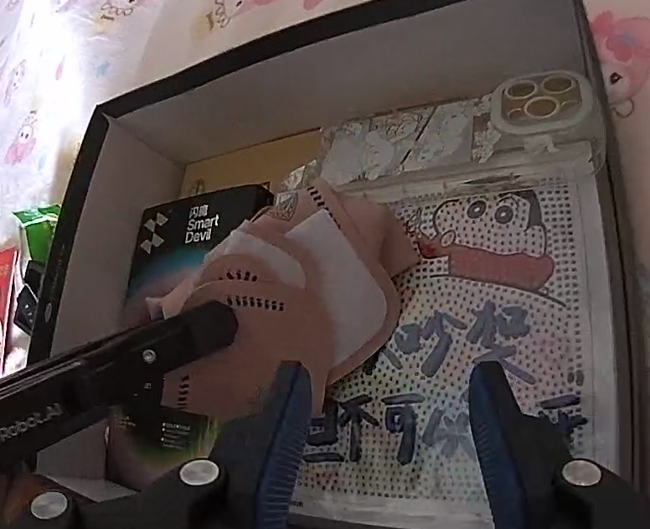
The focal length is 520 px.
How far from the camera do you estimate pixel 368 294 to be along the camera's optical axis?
0.22m

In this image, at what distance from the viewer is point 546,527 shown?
68mm

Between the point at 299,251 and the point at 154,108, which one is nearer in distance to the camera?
the point at 299,251

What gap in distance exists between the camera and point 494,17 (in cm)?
20.6

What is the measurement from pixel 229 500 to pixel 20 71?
83.9cm

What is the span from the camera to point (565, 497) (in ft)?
0.23

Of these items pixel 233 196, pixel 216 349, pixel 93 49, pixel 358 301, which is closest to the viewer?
pixel 216 349

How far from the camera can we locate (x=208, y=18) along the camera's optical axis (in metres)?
0.44

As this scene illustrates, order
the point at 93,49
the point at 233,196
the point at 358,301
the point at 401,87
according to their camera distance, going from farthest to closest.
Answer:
the point at 93,49
the point at 233,196
the point at 401,87
the point at 358,301

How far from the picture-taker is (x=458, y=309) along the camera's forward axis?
21.5 centimetres

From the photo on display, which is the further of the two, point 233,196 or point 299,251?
point 233,196

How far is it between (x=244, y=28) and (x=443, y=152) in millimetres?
263

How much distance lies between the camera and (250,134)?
1.070 feet

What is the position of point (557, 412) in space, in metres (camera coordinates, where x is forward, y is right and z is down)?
(0.183, 0.090, 0.060)

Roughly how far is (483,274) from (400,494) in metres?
0.10

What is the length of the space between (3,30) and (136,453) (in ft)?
3.48

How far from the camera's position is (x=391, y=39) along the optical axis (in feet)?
0.75

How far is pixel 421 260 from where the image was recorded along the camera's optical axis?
232mm

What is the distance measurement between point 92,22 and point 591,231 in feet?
1.91

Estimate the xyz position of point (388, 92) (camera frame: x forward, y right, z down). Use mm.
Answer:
(269, 33, -94)

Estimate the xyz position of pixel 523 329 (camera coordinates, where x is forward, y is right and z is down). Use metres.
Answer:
(0.198, 0.080, 0.027)

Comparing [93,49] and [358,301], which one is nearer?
[358,301]

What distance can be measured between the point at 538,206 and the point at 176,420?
218mm
